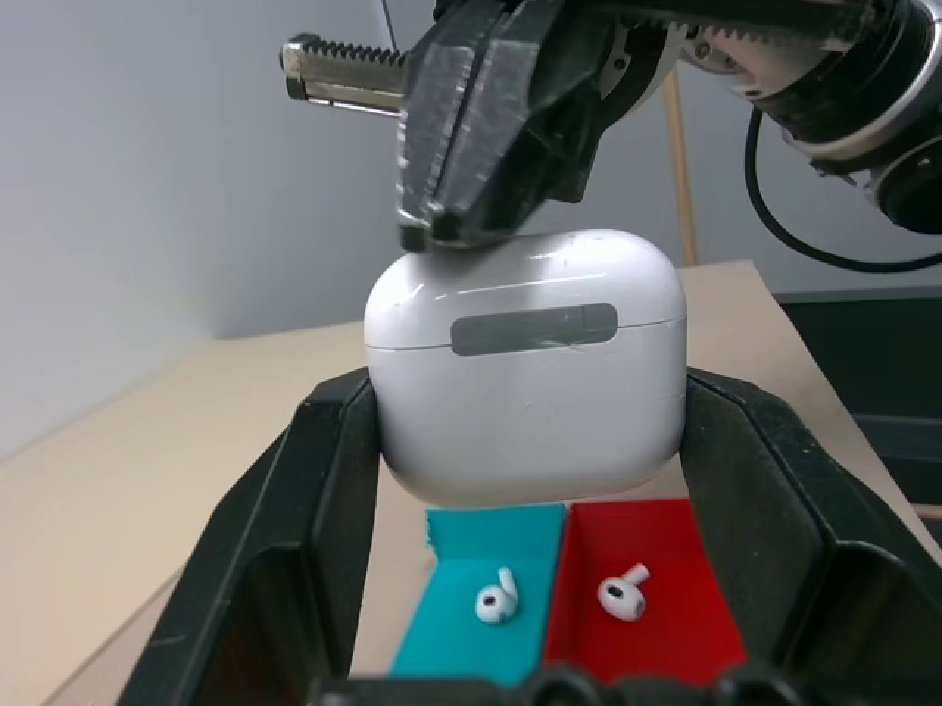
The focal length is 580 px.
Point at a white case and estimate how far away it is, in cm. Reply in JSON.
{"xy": [527, 359], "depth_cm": 8.7}
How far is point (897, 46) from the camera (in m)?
0.205
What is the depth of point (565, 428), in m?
0.090
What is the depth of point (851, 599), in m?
0.061
